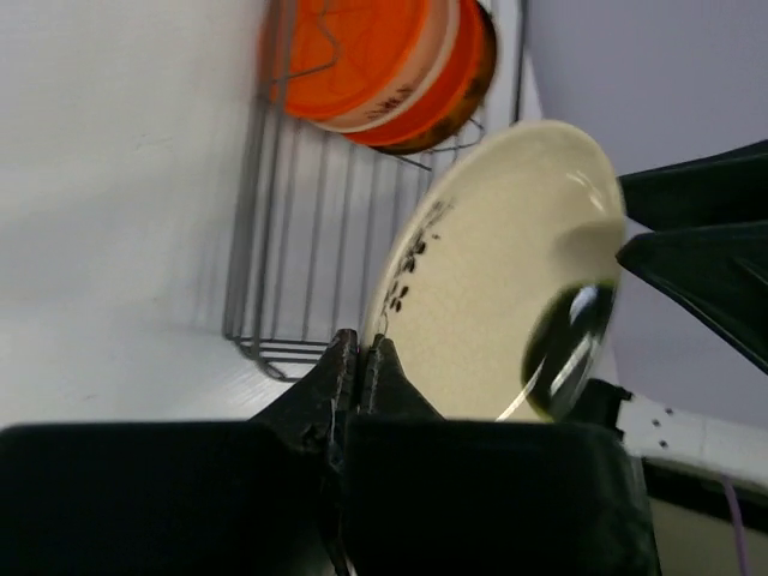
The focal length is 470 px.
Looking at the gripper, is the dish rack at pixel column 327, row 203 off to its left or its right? left
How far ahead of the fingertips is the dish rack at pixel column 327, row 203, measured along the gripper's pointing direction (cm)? approx. 25.1 centimetres
